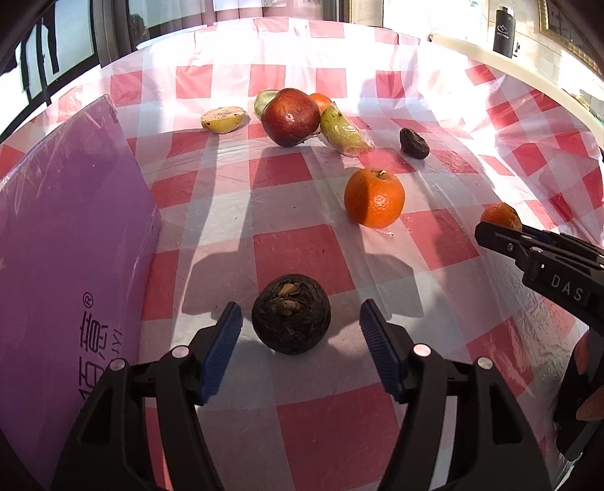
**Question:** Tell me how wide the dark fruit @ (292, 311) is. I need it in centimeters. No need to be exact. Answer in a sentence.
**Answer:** The physical width of the dark fruit @ (292, 311) comes out to 4 cm.

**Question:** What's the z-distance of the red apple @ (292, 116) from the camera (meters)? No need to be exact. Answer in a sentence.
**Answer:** The red apple @ (292, 116) lies at roughly 0.20 m from the camera.

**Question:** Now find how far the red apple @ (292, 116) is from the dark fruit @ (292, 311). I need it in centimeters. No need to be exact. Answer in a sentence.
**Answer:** The segment joining the dark fruit @ (292, 311) and the red apple @ (292, 116) has a length of 19 cm.

